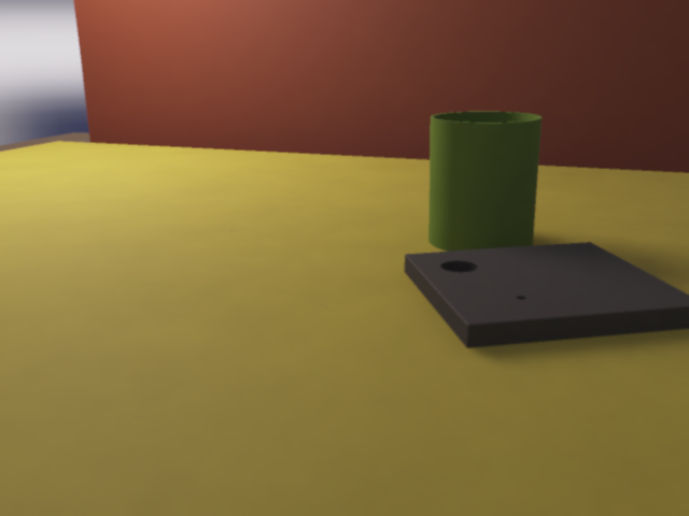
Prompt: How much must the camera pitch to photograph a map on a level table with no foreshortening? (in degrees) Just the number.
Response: 73

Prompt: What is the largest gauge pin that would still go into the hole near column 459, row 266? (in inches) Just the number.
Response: 0.9

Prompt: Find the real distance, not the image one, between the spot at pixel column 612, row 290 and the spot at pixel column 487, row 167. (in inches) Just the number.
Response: 4.9

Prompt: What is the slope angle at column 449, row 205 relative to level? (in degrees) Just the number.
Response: 90

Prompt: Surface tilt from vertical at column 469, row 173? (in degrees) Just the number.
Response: 0

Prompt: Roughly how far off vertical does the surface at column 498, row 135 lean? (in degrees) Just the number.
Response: 0

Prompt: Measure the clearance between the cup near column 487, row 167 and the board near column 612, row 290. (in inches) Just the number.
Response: 0.8

